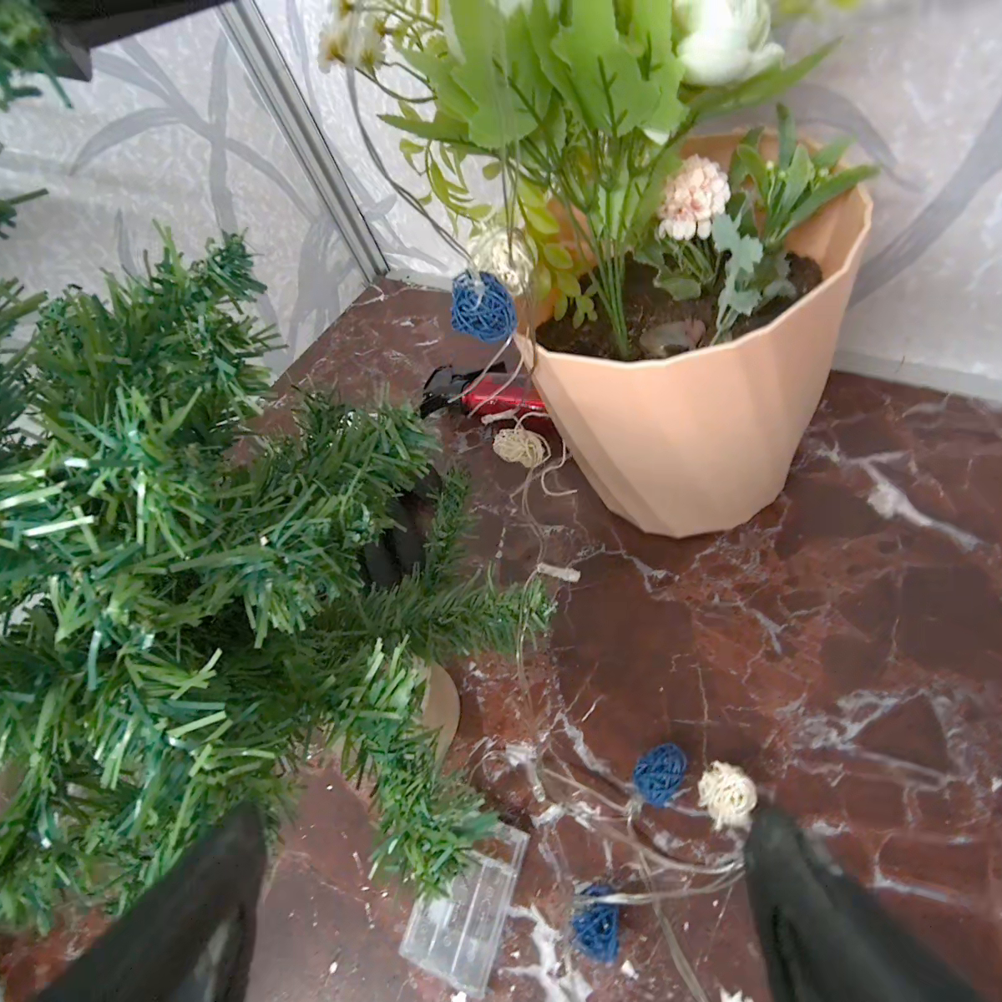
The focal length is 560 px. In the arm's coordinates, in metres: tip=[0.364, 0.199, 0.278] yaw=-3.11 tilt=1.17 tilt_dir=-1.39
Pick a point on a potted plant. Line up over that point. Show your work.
Potted plant: at (677, 245)
Where the gripper would land: (675, 943)
Offset right in the picture ~ 0.075 m
Offset up in the picture ~ 0.301 m
Picture right, in the arm's axes = (cos(yaw), sin(yaw)) = (cos(-3.11), sin(-3.11)) = (-1.000, -0.032)
Picture up, in the arm's axes = (-sin(yaw), cos(yaw)) = (0.032, -1.000)
Move = offset right * picture right + offset up * picture up = 0.075 * (-1.000, -0.032) + 0.301 * (0.032, -1.000) = (-0.065, -0.303) m
New position = tip + move = (0.364, 0.199) + (-0.065, -0.303) = (0.299, -0.104) m
Distance to move = sqrt((-0.065)**2 + (-0.303)**2) = 0.310 m
Lined up already (within 0.02 m)? 0.310 >= 0.02, so no
